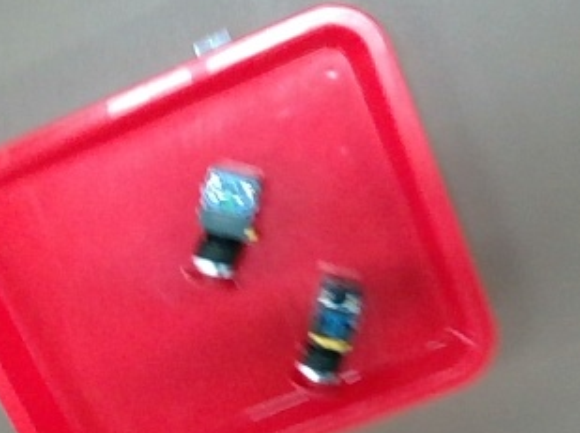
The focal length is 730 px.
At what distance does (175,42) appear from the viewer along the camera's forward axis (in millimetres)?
492

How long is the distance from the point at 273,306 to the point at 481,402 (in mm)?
172

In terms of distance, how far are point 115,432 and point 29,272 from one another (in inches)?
5.29

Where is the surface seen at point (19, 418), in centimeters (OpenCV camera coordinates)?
(-18.3, 13.7, 48.1)

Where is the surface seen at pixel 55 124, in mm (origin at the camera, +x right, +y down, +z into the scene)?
(-147, -57, 459)

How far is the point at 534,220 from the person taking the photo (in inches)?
20.07

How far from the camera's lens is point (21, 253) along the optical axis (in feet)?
1.651

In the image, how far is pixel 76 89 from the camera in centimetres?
49.6

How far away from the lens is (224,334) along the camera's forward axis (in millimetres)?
517

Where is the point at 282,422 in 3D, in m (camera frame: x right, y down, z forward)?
(-0.005, 0.146, 0.506)

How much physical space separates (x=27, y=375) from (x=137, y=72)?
0.729 ft

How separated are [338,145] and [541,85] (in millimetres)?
142

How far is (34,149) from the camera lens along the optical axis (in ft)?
1.512

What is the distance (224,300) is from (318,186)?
0.106 m

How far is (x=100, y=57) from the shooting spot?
49.3cm

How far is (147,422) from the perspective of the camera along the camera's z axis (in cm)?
53.1

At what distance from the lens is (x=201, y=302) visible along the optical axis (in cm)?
51.1

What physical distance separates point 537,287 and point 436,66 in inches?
6.80
